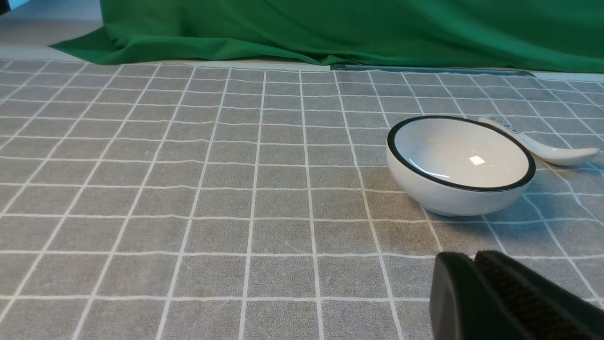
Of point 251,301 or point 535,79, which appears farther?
point 535,79

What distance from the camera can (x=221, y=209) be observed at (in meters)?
0.34

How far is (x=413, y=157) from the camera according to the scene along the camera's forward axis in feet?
1.20

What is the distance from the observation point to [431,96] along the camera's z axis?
543mm

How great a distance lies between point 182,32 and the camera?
0.59 m

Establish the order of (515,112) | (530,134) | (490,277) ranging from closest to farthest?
(490,277), (530,134), (515,112)

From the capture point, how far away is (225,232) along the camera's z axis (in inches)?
12.70

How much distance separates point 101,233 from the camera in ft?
1.03

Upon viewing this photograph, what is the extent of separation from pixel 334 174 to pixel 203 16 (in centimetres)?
33.6

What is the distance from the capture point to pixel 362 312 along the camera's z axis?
0.27 meters

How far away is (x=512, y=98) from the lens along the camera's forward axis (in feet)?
1.80

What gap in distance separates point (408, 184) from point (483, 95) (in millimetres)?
297

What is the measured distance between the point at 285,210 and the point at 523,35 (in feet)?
1.59

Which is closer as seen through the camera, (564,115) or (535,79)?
(564,115)

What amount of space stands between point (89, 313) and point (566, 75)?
675mm

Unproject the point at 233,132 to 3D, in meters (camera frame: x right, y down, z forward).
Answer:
(-0.072, -0.044, 0.443)

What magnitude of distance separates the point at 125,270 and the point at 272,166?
159 mm

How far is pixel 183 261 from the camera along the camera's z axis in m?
0.30

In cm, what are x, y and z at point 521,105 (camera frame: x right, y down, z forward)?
(27.2, -8.7, 53.5)

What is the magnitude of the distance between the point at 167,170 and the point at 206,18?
0.30m

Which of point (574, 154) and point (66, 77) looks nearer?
point (574, 154)

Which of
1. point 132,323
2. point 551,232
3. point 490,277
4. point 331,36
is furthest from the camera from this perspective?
point 331,36

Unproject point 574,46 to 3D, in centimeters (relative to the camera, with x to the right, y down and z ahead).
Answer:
(40.1, -19.0, 63.0)
